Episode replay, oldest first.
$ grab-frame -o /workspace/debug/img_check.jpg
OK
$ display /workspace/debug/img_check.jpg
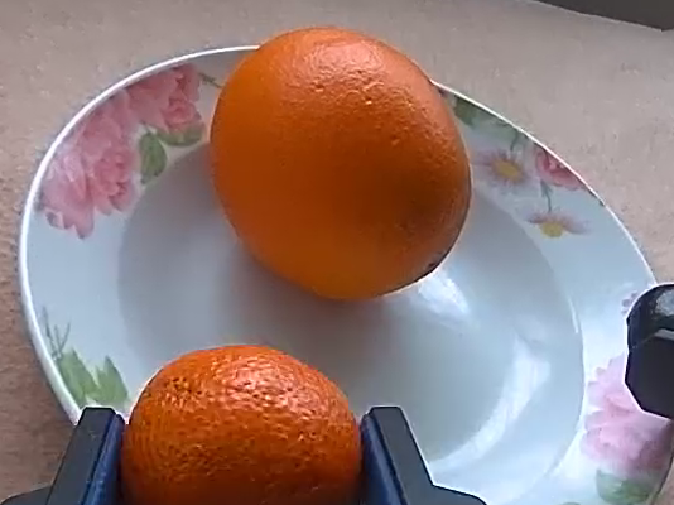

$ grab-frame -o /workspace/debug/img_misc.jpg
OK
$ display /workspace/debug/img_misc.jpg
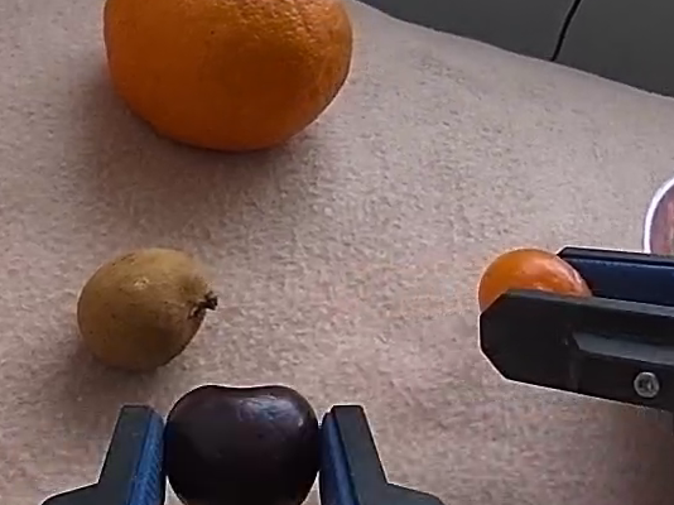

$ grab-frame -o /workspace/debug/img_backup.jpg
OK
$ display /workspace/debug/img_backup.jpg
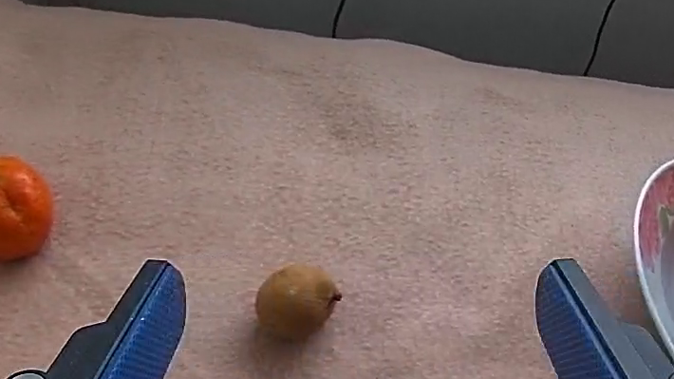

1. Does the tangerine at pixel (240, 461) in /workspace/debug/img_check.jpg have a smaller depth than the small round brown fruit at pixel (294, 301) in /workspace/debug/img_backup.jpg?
Yes
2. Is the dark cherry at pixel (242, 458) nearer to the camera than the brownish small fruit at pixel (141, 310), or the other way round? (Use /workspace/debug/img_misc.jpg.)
The dark cherry
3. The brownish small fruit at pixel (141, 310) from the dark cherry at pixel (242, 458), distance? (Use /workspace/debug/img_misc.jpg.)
5.6 centimetres
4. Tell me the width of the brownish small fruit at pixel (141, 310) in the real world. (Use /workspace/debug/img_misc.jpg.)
3.1 centimetres
